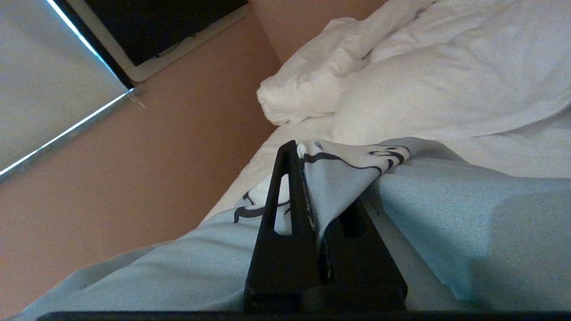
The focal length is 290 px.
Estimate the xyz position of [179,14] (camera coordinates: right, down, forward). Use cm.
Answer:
(-66.0, -90.5, 174.4)

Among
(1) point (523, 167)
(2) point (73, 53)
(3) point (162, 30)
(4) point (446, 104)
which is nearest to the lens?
(1) point (523, 167)

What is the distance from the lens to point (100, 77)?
4.768 ft

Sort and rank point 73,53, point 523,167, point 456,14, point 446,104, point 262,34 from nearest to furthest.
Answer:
point 523,167, point 446,104, point 456,14, point 73,53, point 262,34

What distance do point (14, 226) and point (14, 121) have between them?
0.45 metres

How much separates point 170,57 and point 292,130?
3.196 ft

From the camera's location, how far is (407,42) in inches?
42.91

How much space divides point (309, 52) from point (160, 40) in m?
0.93

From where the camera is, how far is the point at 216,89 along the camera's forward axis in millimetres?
2013

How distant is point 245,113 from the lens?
222.8 centimetres

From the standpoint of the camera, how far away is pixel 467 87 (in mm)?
707

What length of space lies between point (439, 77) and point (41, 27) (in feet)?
5.39

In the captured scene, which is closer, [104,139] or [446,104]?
[446,104]

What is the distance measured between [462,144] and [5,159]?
1687 mm

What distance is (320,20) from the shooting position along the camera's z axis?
6.993ft

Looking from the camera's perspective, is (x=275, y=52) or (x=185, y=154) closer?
(x=185, y=154)

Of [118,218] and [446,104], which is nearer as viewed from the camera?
[446,104]

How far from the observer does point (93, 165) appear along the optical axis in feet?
4.69

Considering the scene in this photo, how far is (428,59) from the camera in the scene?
0.79 m

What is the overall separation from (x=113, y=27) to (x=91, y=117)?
48.0 centimetres

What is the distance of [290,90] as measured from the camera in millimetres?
1195

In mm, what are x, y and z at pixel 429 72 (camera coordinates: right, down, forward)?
(386, -244, 773)

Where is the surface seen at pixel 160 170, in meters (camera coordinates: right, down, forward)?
(-0.749, 0.055, 1.702)
